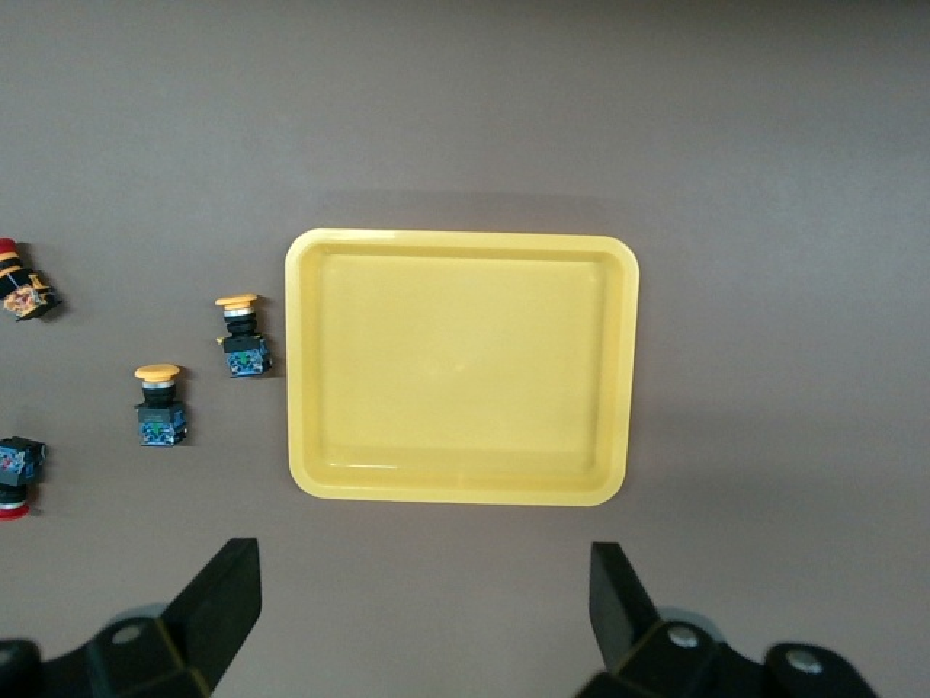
In the wrist view, the vertical jog that puts the tool tip in line with the yellow tray seen at 459,362 is 0.1 cm up.
The off-center distance of the yellow tray seen at 459,362 from the gripper centerline is 0.6 cm right.
Moving straight along its axis, the tool tip reaches the level of the yellow tray seen at 459,362 after 40.8 cm.
